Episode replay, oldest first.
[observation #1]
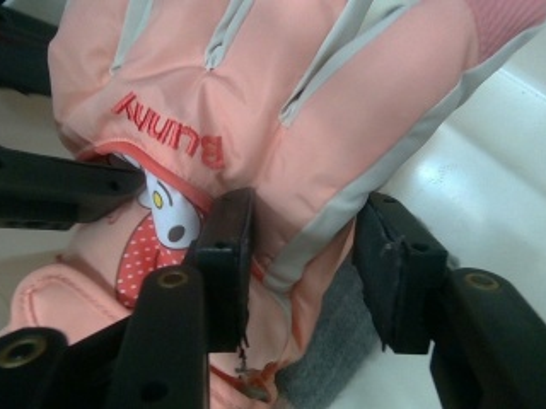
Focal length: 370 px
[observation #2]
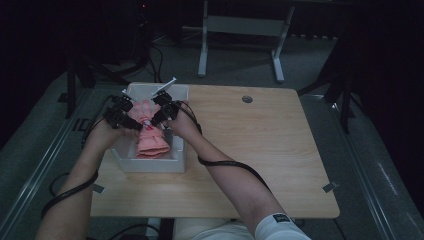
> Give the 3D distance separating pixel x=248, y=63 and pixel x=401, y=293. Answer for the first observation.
68 mm
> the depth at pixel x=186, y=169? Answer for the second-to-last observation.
101 mm
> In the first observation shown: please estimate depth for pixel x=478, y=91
208 mm
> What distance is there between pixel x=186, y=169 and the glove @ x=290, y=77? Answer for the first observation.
37 mm
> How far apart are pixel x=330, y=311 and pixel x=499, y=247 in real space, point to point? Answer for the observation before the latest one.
92 mm
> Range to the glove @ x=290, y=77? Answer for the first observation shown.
94 mm
